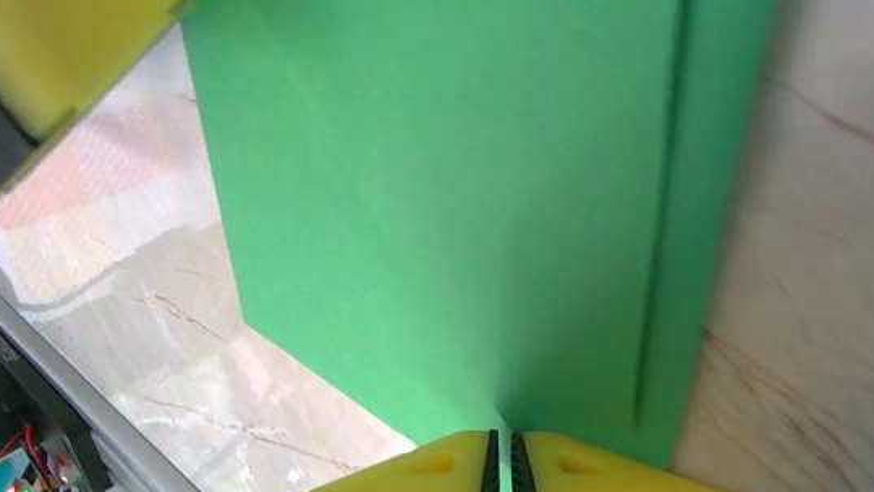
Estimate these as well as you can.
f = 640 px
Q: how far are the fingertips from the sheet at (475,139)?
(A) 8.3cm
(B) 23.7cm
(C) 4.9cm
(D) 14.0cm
C
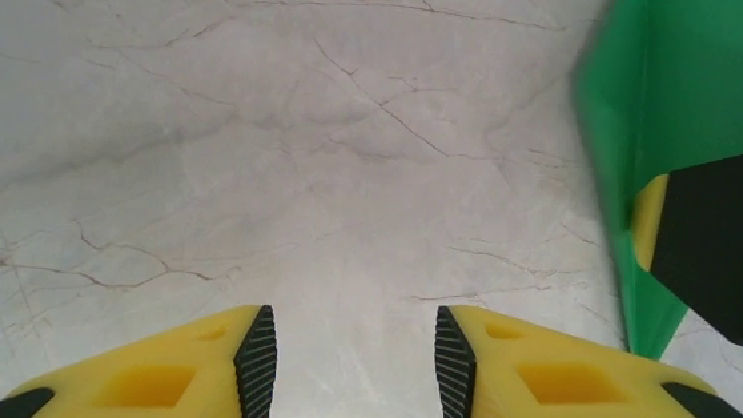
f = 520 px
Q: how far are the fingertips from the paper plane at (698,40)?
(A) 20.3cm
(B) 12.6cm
A
